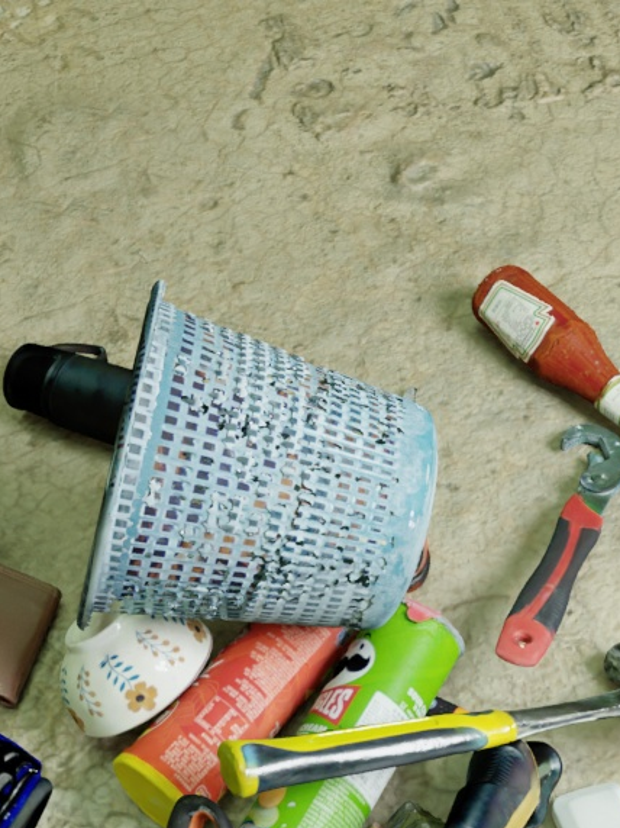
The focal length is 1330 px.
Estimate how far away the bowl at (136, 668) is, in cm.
92.2
